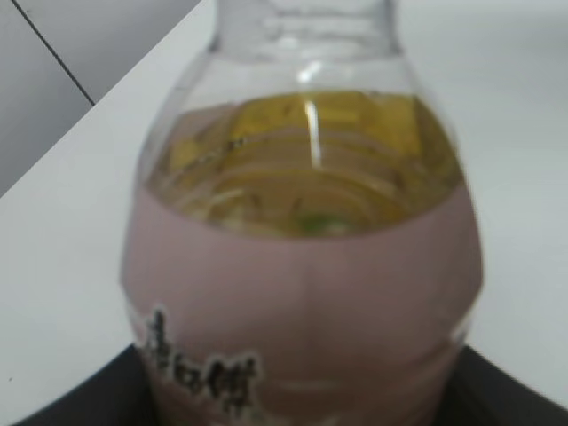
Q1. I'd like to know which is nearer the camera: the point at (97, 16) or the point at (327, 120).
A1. The point at (327, 120).

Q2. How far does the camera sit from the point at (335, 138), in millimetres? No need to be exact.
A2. Approx. 395 mm.

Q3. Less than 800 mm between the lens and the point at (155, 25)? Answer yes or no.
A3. Yes.

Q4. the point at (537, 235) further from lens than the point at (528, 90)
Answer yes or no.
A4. No.

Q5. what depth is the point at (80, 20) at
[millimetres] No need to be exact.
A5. Approx. 513 mm.

